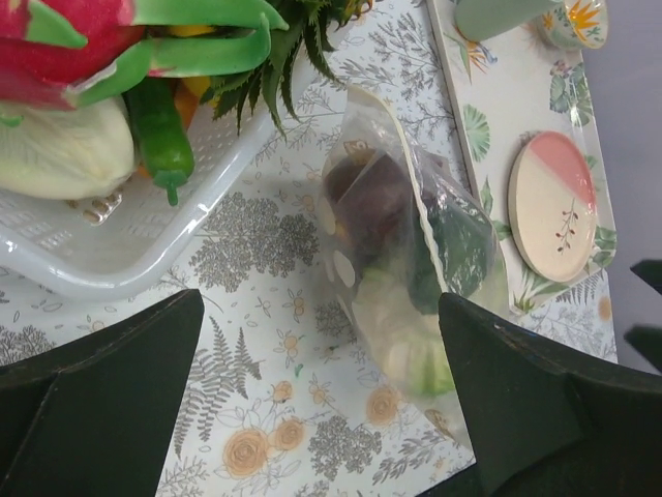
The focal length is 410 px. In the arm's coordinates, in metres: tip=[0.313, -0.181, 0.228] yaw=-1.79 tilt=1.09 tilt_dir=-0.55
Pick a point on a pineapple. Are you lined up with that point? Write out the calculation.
Pineapple: pixel (308, 18)
Going straight down, the gripper lands at: (183, 300)
Error right in the picture ≈ 0.023 m
Error up in the picture ≈ 0.157 m
Picture right, in the arm's axes = (cos(yaw), sin(yaw)) = (cos(-1.79), sin(-1.79)) = (-0.217, -0.976)
Picture up, in the arm's axes = (-sin(yaw), cos(yaw)) = (0.976, -0.217)
Move = error right · picture right + error up · picture up = 0.023 · (-0.217, -0.976) + 0.157 · (0.976, -0.217) = (0.148, -0.057) m
Target = tip + move = (0.313, -0.181) + (0.148, -0.057) = (0.461, -0.238) m
Distance to move = √(0.148² + (-0.057)²) = 0.159 m
Lined up (within 0.02 m)? 0.159 ≥ 0.02, so no
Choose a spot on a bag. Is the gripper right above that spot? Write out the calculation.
Bag: pixel (405, 237)
Going straight down, the gripper lands at: (183, 300)
Error right in the picture ≈ 0.094 m
Error up in the picture ≈ 0.039 m
Picture right, in the arm's axes = (cos(yaw), sin(yaw)) = (cos(-1.79), sin(-1.79)) = (-0.217, -0.976)
Picture up, in the arm's axes = (-sin(yaw), cos(yaw)) = (0.976, -0.217)
Move = error right · picture right + error up · picture up = 0.094 · (-0.217, -0.976) + 0.039 · (0.976, -0.217) = (0.018, -0.100) m
Target = tip + move = (0.313, -0.181) + (0.018, -0.100) = (0.331, -0.281) m
Distance to move = √(0.018² + (-0.100)²) = 0.102 m
Lined up (within 0.02 m)? 0.102 ≥ 0.02, so no
